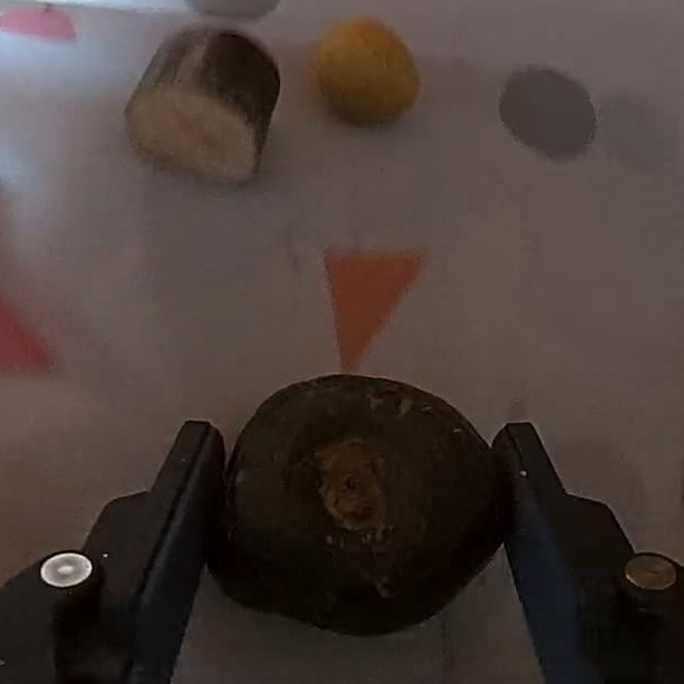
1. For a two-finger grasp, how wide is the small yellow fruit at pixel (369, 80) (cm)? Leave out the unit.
2.6
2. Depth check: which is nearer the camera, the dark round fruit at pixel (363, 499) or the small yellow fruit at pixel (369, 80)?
dark round fruit
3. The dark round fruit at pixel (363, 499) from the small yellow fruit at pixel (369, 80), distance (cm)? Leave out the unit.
10.9
